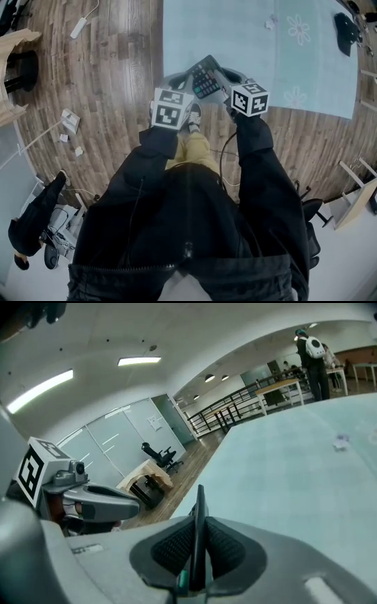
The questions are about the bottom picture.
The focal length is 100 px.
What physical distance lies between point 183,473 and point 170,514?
3.610 ft

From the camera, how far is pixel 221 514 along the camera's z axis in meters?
0.185

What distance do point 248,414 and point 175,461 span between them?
2.984m

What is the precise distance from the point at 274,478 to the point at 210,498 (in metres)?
0.159

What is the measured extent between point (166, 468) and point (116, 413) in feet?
7.006

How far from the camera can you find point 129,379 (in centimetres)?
290.7

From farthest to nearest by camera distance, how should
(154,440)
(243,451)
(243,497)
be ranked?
1. (154,440)
2. (243,451)
3. (243,497)

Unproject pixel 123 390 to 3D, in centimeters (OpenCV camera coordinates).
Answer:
(-200.8, -192.2, 275.3)

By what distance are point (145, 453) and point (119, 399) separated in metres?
1.757

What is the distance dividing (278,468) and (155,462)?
2.921m

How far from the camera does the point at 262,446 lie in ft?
0.946

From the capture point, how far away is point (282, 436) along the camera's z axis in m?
0.266

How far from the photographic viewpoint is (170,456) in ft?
9.167

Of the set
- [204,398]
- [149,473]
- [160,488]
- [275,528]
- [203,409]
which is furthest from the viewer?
[204,398]

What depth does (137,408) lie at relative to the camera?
3006 mm

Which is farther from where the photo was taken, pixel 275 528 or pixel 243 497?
pixel 243 497

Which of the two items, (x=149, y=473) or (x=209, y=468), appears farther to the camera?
(x=149, y=473)

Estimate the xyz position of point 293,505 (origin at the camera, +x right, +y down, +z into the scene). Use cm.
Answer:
(16.9, 8.2, 10.6)

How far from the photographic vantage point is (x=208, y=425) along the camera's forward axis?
4.073 metres

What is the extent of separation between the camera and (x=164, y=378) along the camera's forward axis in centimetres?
376.6

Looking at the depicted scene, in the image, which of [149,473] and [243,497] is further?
[149,473]

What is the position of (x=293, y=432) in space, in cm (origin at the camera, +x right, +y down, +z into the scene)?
(34.2, -8.2, 24.5)

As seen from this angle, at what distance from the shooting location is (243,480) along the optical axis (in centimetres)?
22.5
